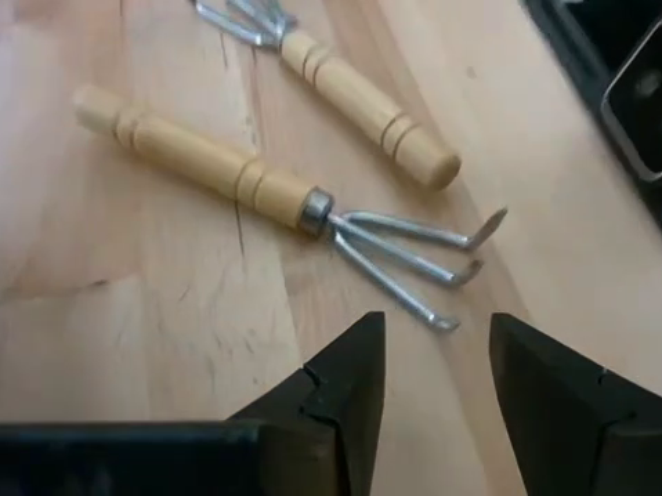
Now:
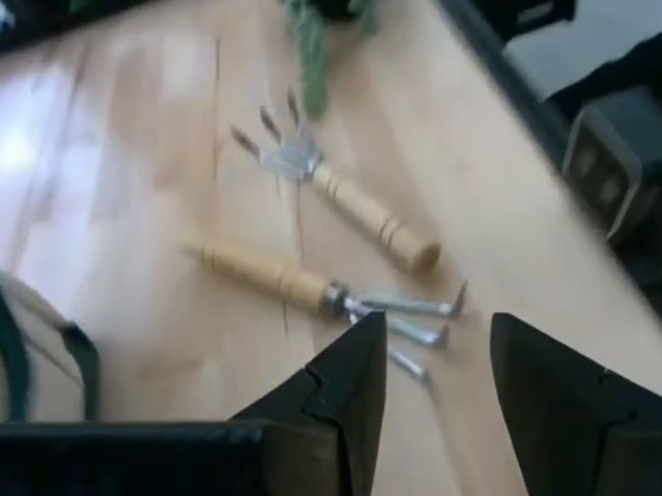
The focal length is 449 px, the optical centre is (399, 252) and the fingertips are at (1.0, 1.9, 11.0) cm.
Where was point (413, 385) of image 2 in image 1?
[417, 328]
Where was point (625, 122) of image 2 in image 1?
out of view
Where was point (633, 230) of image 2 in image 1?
out of view
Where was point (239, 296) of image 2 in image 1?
[167, 189]
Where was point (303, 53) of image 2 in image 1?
out of view
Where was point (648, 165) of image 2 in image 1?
out of view
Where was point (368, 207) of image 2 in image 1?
[370, 98]
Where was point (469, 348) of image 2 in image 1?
[485, 288]
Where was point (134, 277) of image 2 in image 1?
out of view
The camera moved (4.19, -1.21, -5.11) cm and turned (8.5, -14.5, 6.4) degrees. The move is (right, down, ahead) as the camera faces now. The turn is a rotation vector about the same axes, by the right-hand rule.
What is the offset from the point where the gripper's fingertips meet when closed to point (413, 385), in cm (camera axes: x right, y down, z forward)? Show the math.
In image 1: (417, 328)
Lens distortion: small
With the camera's turn undone = (417, 328) rotated by (-8.5, 14.5, -6.4) degrees = (551, 395)
Disparity in x = 551 − 413 = 138 px
Pixels from centre = 551 − 399 = 152 px
Depth = (focal length × move right − pixels from centre × move ahead) / disparity = (449 × 4.19 − 152 × (-5.11)) / 138 = (1881.31 − (-776.72)) / 138 = 2658.03 / 138 = 19.3 cm
Right of the camera = (x − centre x) × depth / focal length = (413 − 399) × 19.3 / 449 = 0.6 cm
Down from the camera = (y − centre y) × depth / focal length = (385 − 252) × 19.3 / 449 = 5.7 cm
Offset = (right, down, depth) − fingertips = (0.6, 5.7, 19.3) − (1.0, 1.9, 11.0) = (-0.4, 3.8, 8.3) cm
Would closing now pinch that exact spot? no
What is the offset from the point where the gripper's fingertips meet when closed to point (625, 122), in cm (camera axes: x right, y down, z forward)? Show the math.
In image 1: out of view, so can't triangulate
Depth ≈ 17.5 cm
Right of the camera = (x − centre x) × depth / focal length = (625 − 399) × 17.5 / 449 = 8.8 cm
Down from the camera = (y − centre y) × depth / focal length = (122 − 252) × 17.5 / 449 = -5.1 cm
Offset = (right, down, depth) − fingertips = (8.8, -5.1, 17.5) − (1.0, 1.9, 11.0) = (7.8, -7.0, 6.5) cm
Would closing now pinch that exact spot? no
